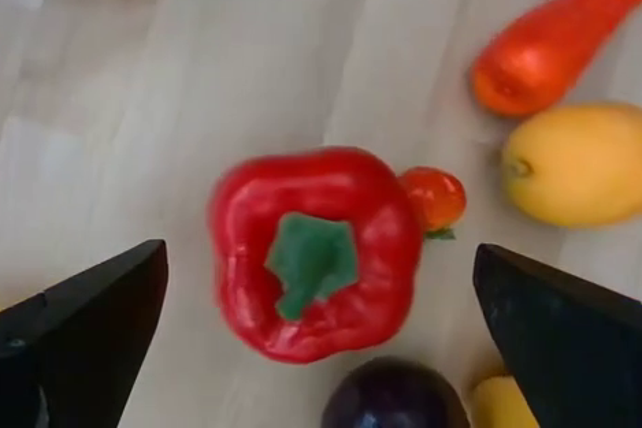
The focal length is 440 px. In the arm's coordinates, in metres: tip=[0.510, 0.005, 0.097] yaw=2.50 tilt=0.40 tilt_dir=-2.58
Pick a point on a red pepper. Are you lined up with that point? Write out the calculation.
Red pepper: at (316, 230)
Where the gripper would land: (287, 249)
Error right in the image ~ 0.009 m
Error up in the image ~ 0.006 m
Image right, in the arm's axes = (cos(yaw), sin(yaw)) = (cos(2.50), sin(2.50)) = (-0.801, 0.598)
Image up, in the arm's axes = (-sin(yaw), cos(yaw)) = (-0.598, -0.801)
Move = error right * image right + error up * image up = 0.009 * (-0.801, 0.598) + 0.006 * (-0.598, -0.801) = (-0.011, 0.001) m
New position = tip + move = (0.510, 0.005) + (-0.011, 0.001) = (0.499, 0.006) m
Distance to move = sqrt((-0.011)**2 + 0.001**2) = 0.011 m
Lined up (within 0.02 m)? 0.011 < 0.02, so yes
